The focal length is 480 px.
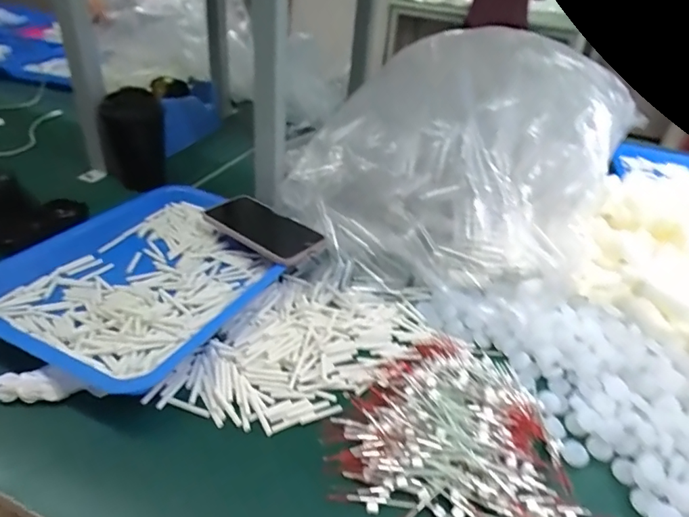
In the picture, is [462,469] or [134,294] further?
[134,294]

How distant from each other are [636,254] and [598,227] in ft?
0.178

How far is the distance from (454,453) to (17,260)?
47.8 centimetres

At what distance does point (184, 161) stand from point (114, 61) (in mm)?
209

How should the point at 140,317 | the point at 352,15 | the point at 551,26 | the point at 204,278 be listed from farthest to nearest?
the point at 551,26 → the point at 352,15 → the point at 204,278 → the point at 140,317

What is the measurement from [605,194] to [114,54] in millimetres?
795

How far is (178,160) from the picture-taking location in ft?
2.597

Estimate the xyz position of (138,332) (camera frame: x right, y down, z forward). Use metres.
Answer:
(-0.199, 0.072, 0.463)

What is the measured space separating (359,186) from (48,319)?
0.373 metres

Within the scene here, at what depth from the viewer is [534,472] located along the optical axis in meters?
0.392

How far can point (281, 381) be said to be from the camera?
0.453m

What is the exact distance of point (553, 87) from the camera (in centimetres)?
66.7

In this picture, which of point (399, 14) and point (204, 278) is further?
point (399, 14)

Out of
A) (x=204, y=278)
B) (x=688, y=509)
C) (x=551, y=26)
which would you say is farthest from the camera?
(x=551, y=26)

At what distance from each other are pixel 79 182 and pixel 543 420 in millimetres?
682

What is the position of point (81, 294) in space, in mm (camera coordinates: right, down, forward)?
(-278, 38, 507)

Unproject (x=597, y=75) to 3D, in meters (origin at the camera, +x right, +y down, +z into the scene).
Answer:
(0.377, -0.272, 0.712)

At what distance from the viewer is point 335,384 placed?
0.459 metres

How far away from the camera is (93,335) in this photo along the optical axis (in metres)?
0.459

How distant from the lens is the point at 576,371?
0.476m

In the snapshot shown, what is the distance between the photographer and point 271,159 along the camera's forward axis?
2.031 feet

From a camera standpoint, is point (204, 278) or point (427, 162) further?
point (427, 162)

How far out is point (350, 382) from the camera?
0.464 metres
